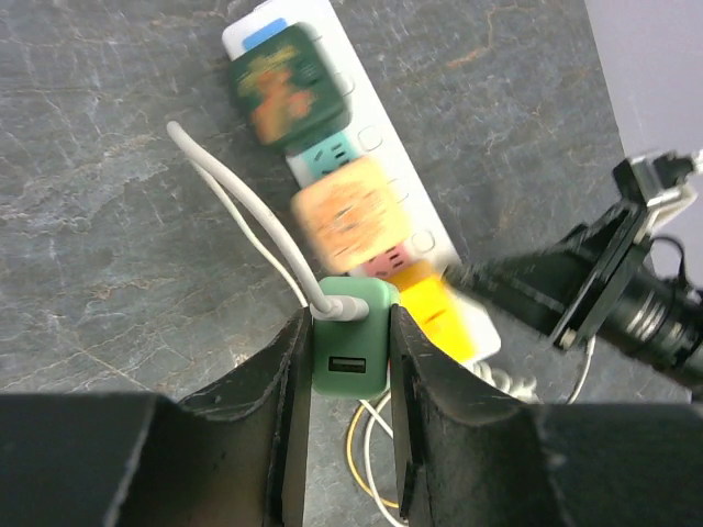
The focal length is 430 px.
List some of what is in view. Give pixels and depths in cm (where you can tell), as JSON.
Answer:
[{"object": "tan cube", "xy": [346, 216], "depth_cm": 27.5}, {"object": "mint-green USB charger plug", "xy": [354, 340], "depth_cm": 14.0}, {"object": "dark green cube", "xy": [288, 85], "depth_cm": 27.5}, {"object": "yellow cube", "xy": [445, 313], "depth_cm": 29.6}, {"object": "white cable", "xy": [248, 198]}]

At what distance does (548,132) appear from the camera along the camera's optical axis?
0.503 m

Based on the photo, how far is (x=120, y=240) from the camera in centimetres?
27.1

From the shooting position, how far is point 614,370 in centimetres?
50.4

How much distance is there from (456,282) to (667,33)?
0.517 meters

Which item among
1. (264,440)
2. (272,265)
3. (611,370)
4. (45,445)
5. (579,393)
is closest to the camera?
(45,445)

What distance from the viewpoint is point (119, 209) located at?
273 millimetres

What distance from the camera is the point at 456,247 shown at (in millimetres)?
408

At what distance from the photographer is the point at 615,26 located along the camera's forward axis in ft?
1.942

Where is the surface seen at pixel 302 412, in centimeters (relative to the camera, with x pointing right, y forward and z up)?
(-1.3, 10.3, -3.5)

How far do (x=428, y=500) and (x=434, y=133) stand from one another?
0.385 meters

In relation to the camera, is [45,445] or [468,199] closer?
[45,445]

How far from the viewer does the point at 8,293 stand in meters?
0.240

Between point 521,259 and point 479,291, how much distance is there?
1.39 inches

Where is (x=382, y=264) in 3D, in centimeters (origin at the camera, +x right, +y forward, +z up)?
(1.8, 30.8, 0.1)

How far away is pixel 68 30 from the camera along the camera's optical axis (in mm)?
272

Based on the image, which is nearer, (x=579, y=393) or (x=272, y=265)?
(x=272, y=265)

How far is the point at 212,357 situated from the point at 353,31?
302 mm
